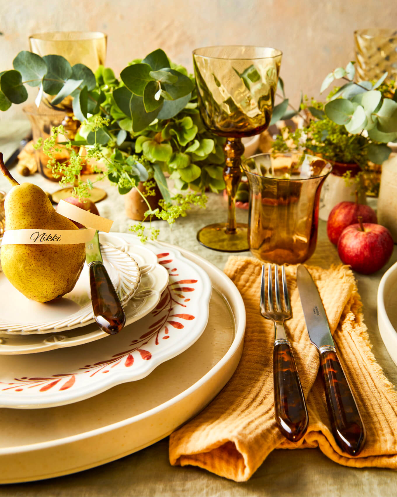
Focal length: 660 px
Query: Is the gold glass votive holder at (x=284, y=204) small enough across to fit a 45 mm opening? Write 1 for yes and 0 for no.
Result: 0
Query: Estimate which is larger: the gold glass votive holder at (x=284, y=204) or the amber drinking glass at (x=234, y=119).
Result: the amber drinking glass
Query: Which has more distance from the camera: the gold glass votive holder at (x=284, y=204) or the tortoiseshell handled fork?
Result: the gold glass votive holder
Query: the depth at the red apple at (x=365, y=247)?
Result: 628 mm
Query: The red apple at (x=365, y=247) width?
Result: 53 mm
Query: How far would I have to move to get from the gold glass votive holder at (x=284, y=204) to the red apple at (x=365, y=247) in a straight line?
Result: 88 mm
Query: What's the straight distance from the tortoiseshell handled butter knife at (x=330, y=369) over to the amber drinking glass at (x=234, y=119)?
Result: 274 mm
